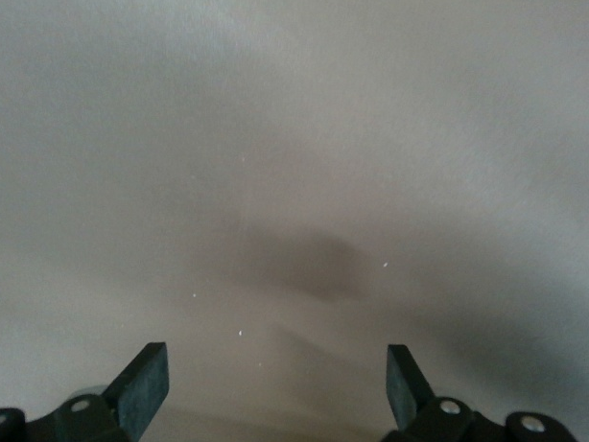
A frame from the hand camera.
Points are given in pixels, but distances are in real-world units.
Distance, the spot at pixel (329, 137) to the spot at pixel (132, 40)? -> 11.1 cm.
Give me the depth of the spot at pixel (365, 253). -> 20.4 cm.
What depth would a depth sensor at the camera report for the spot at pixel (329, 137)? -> 19.0 cm.
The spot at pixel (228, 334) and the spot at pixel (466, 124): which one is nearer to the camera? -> The spot at pixel (466, 124).
